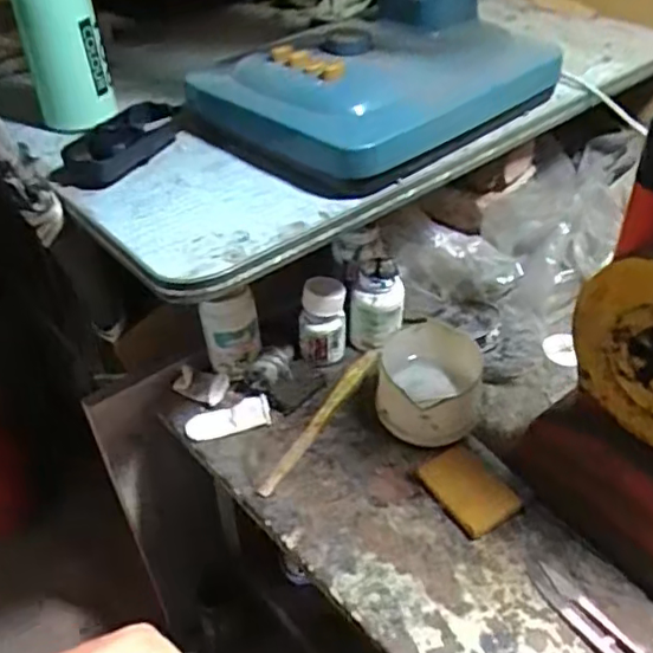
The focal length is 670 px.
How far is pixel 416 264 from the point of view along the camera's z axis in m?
0.646

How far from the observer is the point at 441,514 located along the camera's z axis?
521 millimetres

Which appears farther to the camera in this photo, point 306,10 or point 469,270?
point 306,10

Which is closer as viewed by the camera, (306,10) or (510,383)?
(510,383)

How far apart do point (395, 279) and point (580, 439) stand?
0.215 meters

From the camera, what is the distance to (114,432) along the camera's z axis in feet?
2.078

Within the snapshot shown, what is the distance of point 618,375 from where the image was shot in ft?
1.447

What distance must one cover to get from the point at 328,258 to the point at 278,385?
141 millimetres

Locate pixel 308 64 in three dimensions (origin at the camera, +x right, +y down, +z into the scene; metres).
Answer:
(-0.015, -0.214, 0.549)

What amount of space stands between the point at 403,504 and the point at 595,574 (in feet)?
0.473

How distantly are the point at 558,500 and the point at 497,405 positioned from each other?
0.112m

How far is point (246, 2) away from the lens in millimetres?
877

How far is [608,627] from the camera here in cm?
45.4

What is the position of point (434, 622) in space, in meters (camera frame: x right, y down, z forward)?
(0.074, 0.201, 0.462)

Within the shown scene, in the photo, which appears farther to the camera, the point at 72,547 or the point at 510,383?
the point at 72,547

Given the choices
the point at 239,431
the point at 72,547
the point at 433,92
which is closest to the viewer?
the point at 433,92

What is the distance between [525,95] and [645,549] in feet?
1.243

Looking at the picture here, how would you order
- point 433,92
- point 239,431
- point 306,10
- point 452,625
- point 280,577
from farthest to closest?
1. point 306,10
2. point 280,577
3. point 239,431
4. point 433,92
5. point 452,625

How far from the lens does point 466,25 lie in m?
0.610

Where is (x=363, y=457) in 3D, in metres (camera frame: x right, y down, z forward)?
(0.031, 0.111, 0.572)

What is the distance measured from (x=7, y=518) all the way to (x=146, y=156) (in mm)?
608

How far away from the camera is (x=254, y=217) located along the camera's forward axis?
501 millimetres

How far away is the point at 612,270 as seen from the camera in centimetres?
42.0
